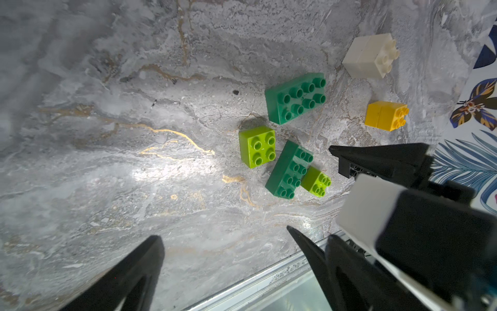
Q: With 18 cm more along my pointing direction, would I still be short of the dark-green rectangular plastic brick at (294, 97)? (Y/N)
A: N
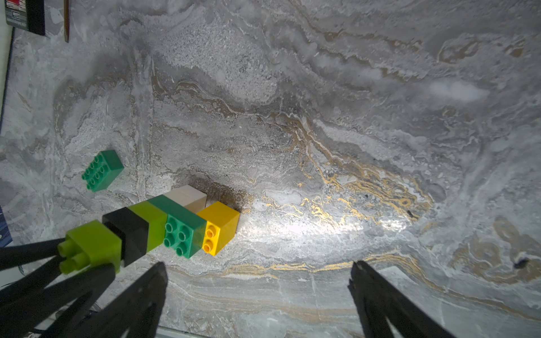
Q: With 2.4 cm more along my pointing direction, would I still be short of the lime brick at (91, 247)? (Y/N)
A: Y
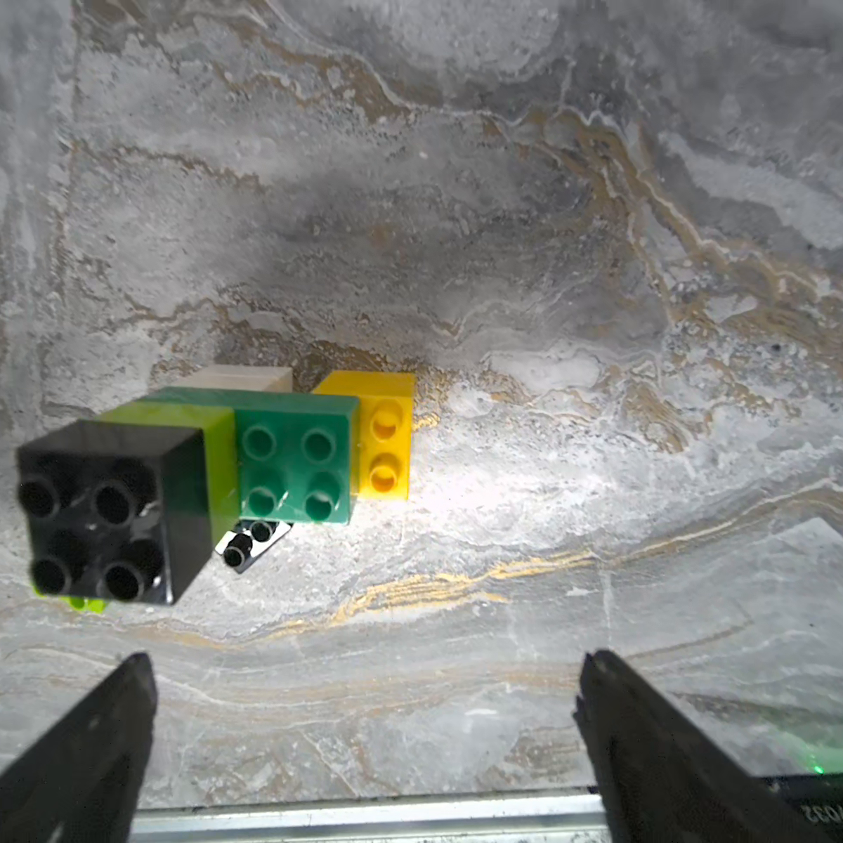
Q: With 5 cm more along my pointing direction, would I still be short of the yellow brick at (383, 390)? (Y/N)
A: Y
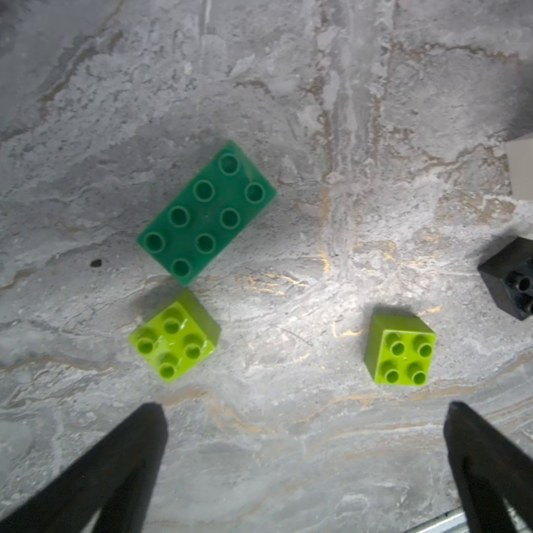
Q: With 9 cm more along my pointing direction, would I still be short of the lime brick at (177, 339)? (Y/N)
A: N
